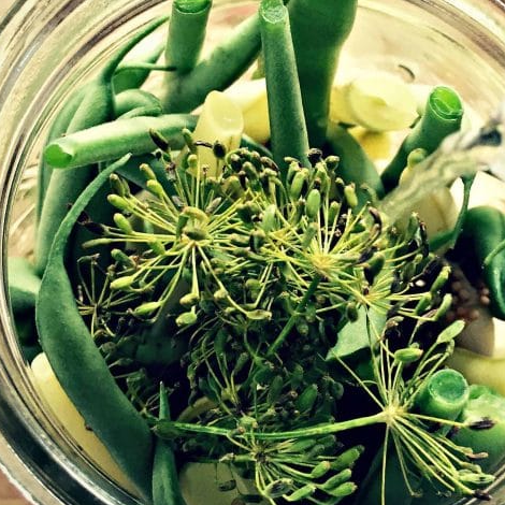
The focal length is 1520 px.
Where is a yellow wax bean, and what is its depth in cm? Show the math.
Position in the image: (74, 421)
Edges: (32, 361), (133, 494)
Span in the image = sqrt((133 - 32)^2 + (494 - 361)^2) = 167 px
Physical span: about 2.0 cm
Distance = focal length * physical span / span in the image = 1520 * 2.0 / 167 = 18.2 cm
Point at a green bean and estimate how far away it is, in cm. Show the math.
Position in the image: (87, 357)
Edges: (61, 221), (142, 492)
Span in the image = sqrt((142 - 61)^2 + (492 - 221)^2) = 283 px
Physical span: about 3.2 cm
Distance = focal length * physical span / span in the image = 1520 * 3.2 / 283 = 17.2 cm
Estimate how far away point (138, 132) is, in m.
0.180
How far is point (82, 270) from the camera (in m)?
0.182
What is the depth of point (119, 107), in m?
0.188
